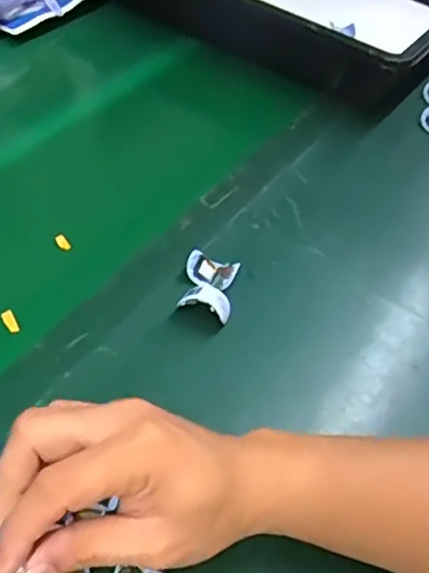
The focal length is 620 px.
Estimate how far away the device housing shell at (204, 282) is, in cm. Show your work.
Edge pixels: (236, 262), (222, 325)
Physical size ≈ 5.5 cm
Apparent size = √((236 - 222)² + (325 - 262)²) = 65 px
Depth = focal length · physical size / apparent size = 620 · 5.5 / 65 = 52.5 cm
